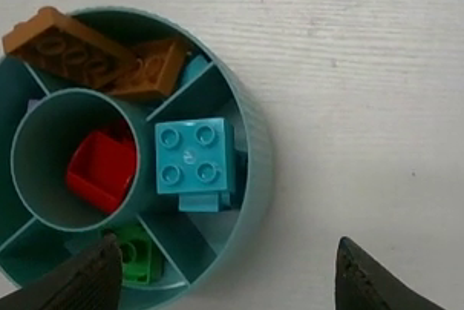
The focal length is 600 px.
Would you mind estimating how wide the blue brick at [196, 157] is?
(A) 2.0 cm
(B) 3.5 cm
(B)
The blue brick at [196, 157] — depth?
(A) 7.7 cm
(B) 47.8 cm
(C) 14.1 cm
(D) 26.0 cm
(D)
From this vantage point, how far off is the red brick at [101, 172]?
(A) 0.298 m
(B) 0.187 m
(A)
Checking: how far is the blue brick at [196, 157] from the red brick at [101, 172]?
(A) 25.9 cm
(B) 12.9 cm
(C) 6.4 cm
(C)
